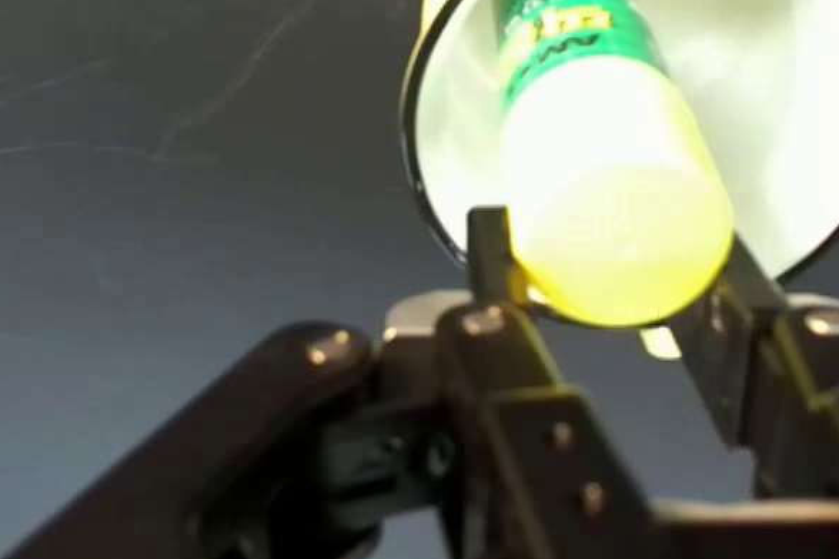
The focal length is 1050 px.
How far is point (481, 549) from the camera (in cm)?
10.4
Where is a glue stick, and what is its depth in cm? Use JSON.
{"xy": [614, 191], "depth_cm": 14.6}
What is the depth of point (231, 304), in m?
0.33
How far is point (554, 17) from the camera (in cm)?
17.9
